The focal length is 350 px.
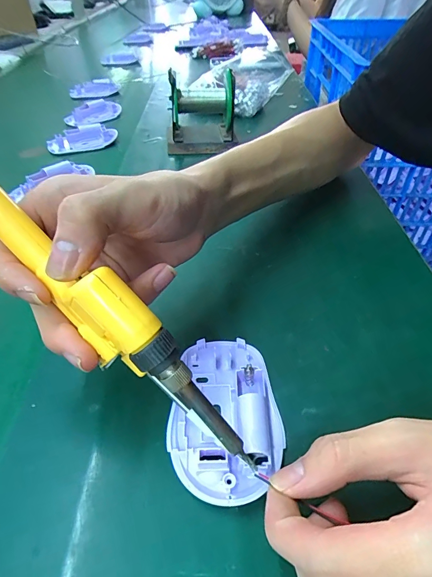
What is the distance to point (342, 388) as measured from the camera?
215 millimetres

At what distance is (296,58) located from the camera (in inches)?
91.56

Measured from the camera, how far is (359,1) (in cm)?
79.4

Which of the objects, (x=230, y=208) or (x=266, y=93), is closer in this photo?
(x=230, y=208)

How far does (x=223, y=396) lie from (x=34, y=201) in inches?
5.79

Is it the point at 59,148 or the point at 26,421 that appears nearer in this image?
the point at 26,421

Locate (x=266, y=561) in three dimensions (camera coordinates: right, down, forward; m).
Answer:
(0.023, 0.121, 0.155)

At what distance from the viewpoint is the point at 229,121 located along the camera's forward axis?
450mm

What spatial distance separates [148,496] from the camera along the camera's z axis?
6.89 inches

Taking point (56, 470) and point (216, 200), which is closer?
point (56, 470)

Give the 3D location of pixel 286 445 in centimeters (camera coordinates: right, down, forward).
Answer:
(3.8, 8.5, 18.9)

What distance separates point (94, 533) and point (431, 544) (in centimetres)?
13.8

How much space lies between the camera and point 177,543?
0.16 metres

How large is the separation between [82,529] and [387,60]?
39.1cm

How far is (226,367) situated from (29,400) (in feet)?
0.39

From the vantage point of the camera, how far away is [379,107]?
0.32m

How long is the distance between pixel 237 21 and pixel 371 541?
1.53 meters

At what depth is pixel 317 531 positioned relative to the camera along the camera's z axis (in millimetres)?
126

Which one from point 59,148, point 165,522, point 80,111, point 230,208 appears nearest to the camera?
point 165,522

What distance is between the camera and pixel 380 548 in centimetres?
11.0

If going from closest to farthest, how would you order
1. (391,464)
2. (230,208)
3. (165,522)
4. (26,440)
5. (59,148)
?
(391,464) < (165,522) < (26,440) < (230,208) < (59,148)

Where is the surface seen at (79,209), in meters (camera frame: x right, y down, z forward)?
(-0.054, -0.031, 0.138)

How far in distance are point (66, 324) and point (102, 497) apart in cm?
8.9
